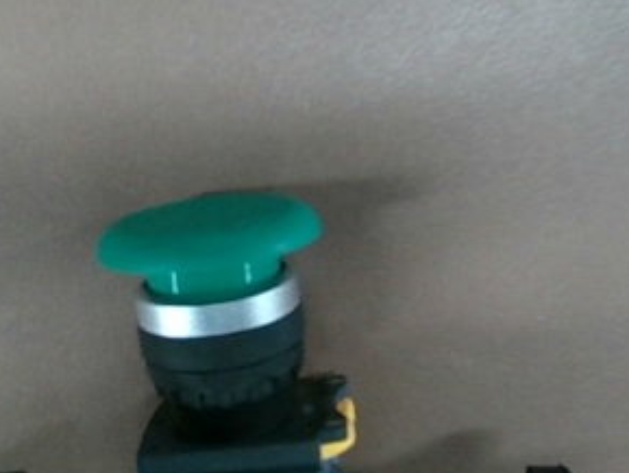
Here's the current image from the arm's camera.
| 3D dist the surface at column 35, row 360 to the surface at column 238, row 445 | 53 mm |
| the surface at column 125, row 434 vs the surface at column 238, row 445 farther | the surface at column 125, row 434 |
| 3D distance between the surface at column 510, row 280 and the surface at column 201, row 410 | 66 mm |
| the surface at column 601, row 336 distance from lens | 171 mm |
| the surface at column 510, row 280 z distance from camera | 170 mm |
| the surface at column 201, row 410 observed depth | 154 mm |
